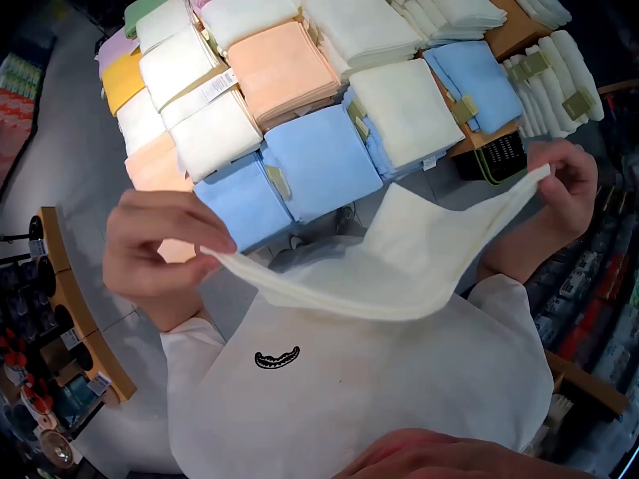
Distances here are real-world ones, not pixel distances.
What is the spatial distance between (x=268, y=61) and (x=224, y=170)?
24.7cm

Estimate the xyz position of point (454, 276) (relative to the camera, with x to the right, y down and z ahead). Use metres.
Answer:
(0.088, 0.023, 0.141)

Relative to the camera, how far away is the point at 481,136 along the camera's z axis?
372 mm

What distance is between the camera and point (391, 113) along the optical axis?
36.1 centimetres

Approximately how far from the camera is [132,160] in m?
0.466

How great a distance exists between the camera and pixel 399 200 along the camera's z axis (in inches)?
16.23

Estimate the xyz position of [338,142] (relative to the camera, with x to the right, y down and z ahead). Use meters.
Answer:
(0.034, -0.177, 0.422)

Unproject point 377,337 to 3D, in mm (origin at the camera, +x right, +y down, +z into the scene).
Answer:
(69, 116, 270)

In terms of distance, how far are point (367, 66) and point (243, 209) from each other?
0.376 metres

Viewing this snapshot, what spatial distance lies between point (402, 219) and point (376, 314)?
283mm

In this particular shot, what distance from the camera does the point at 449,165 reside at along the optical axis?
1681mm

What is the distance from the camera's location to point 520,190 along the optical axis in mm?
133

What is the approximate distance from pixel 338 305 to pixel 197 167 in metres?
0.422

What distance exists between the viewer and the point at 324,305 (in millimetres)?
149

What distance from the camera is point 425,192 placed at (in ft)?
5.756

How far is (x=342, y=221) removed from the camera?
141.7 cm
